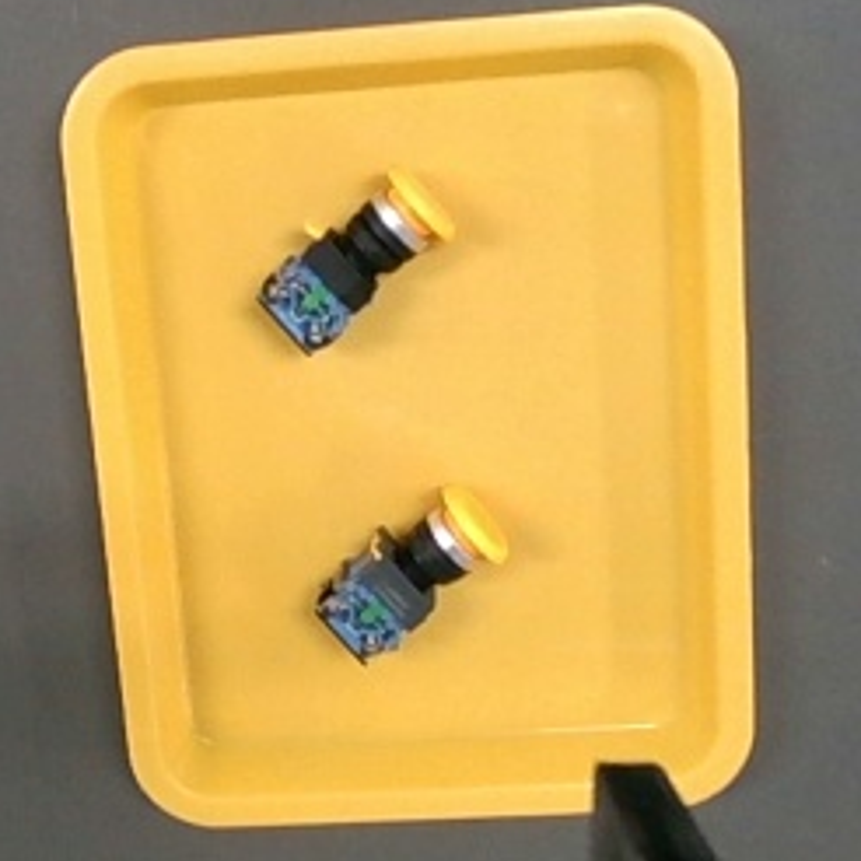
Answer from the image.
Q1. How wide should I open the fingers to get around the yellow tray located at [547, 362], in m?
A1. 0.267

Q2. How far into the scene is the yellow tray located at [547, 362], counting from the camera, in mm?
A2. 571

